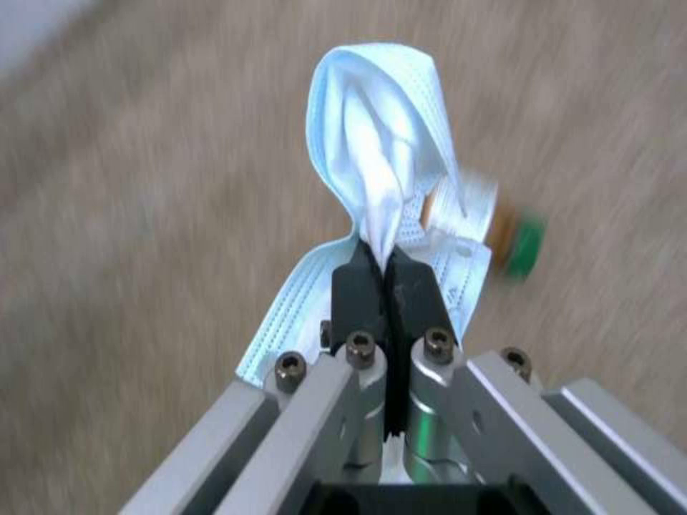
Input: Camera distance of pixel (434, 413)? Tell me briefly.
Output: Close to 95 mm.
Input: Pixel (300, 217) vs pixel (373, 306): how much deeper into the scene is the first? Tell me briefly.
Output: 205 mm, approximately.
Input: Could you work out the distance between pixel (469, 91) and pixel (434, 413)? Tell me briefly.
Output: 310 mm or so.
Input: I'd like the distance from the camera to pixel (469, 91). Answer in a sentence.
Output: It's 344 mm away.
